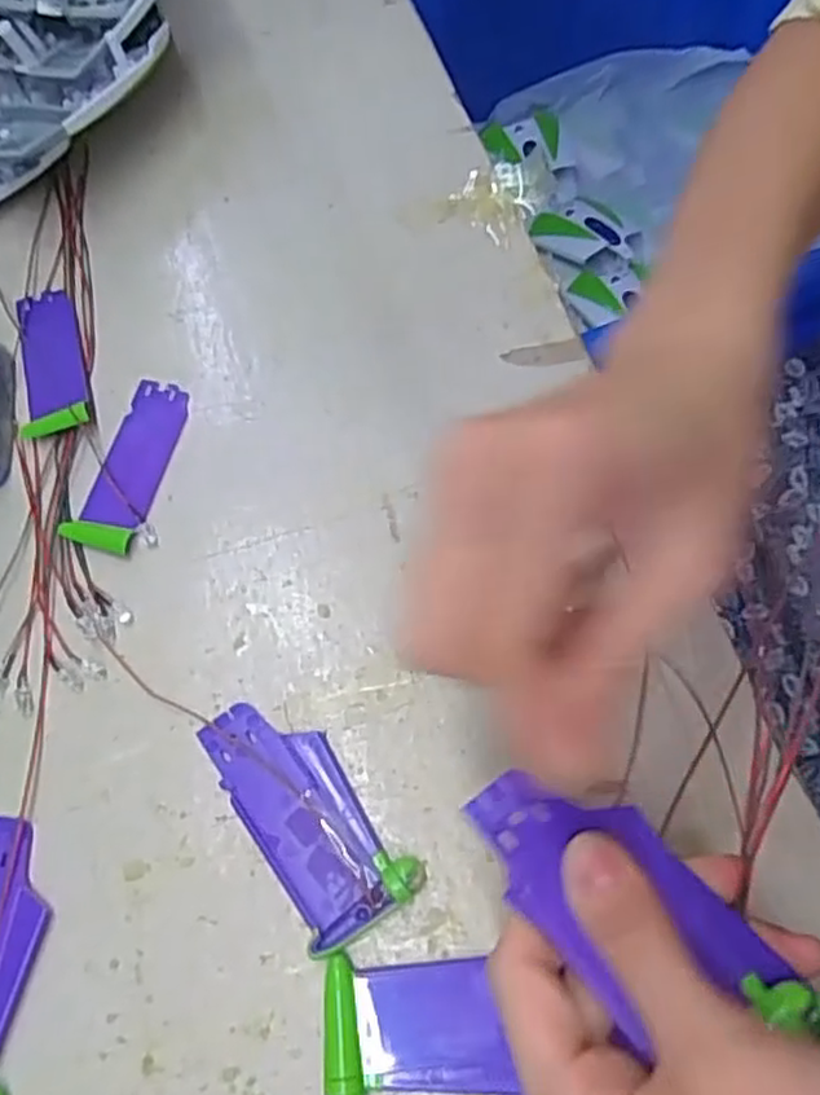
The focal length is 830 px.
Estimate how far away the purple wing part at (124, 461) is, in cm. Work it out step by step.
Edges: (176, 385), (87, 548)
True span ~ 7.8 cm
Span in the image = sqrt((176 - 87)**2 + (548 - 385)**2) = 186 px
Depth = focal length * true span / span in the image = 830 * 7.8 / 186 = 34.8 cm
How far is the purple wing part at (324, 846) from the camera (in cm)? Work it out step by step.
Edges: (240, 703), (363, 932)
True span ~ 9.1 cm
Span in the image = sqrt((363 - 240)**2 + (932 - 703)**2) = 260 px
Depth = focal length * true span / span in the image = 830 * 9.1 / 260 = 29.1 cm
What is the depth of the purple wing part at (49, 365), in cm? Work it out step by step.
Edges: (50, 291), (58, 433)
True span ~ 6.4 cm
Span in the image = sqrt((58 - 50)**2 + (433 - 291)**2) = 142 px
Depth = focal length * true span / span in the image = 830 * 6.4 / 142 = 37.4 cm
